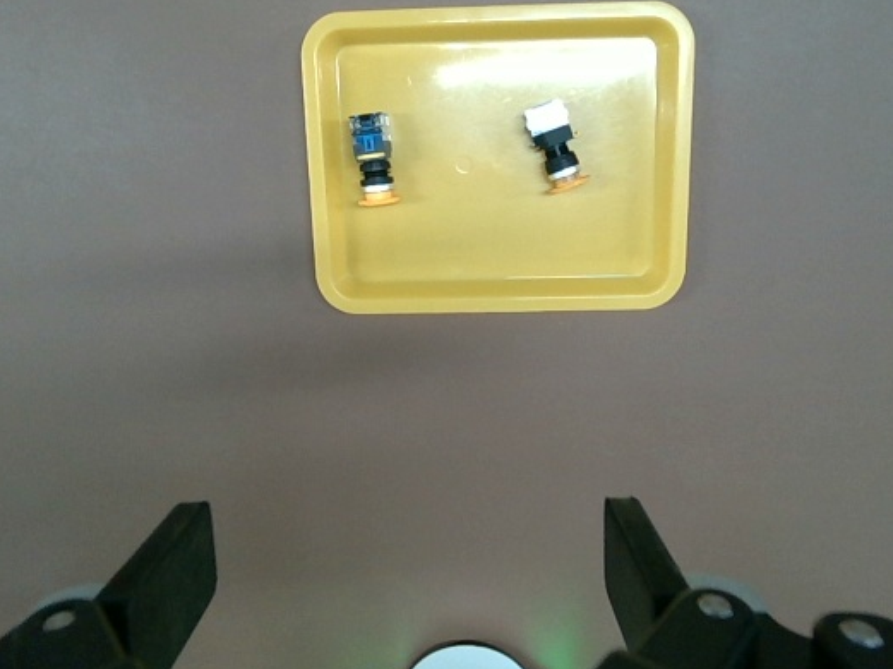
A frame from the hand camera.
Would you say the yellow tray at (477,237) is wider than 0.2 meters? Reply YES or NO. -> YES
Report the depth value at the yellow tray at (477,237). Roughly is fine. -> 62 centimeters
